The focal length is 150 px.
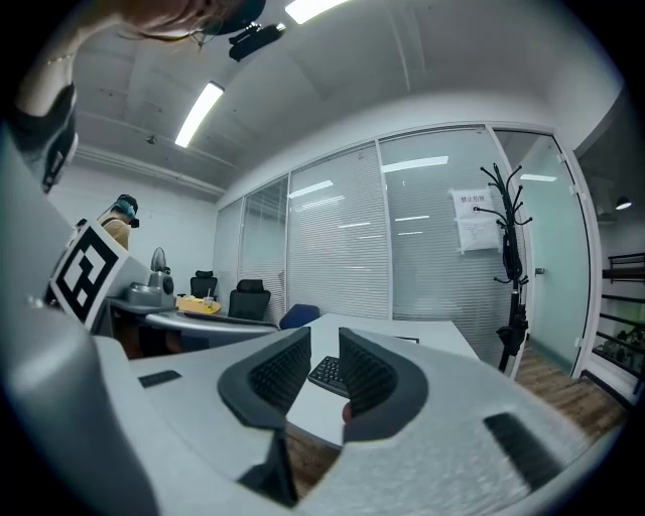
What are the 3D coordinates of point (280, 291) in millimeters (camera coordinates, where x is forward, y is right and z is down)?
(1696, -501, 445)

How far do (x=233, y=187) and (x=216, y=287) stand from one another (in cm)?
207.4

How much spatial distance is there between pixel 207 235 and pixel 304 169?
2694 millimetres

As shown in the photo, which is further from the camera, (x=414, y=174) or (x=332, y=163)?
(x=332, y=163)

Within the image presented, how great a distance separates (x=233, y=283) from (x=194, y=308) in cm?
117.5

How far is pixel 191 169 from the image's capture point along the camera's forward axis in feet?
8.250

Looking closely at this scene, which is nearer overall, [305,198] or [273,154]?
[305,198]

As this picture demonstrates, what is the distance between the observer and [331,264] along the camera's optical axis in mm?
1390

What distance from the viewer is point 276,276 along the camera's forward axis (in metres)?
1.757

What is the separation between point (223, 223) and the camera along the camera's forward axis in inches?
110.46

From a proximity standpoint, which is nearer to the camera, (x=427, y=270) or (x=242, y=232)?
(x=427, y=270)

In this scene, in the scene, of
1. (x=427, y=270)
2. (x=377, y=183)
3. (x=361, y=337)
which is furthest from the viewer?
(x=377, y=183)

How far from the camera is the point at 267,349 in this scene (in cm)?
7.4

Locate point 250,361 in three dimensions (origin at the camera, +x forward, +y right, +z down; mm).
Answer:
(60, -35, 52)

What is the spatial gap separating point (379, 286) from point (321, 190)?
1.105 m

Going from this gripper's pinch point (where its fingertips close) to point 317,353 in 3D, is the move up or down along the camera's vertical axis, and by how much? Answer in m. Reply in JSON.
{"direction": "down", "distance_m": 0.408}

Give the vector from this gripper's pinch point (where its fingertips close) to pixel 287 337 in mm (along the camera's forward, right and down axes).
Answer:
(-15, -17, 3)

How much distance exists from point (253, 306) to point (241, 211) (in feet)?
5.506

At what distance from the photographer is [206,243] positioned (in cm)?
283.2

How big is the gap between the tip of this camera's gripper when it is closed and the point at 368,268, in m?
1.167

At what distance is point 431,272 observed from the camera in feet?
3.145

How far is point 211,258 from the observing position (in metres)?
2.883

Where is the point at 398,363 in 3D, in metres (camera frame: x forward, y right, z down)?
(0.058, 0.035, 0.052)

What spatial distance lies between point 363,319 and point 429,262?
659 mm

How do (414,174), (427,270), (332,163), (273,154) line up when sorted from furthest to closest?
(273,154), (332,163), (414,174), (427,270)

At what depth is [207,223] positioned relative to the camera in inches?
113.86

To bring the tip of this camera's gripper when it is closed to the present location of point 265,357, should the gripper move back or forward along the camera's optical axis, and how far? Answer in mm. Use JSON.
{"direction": "back", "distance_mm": 41}
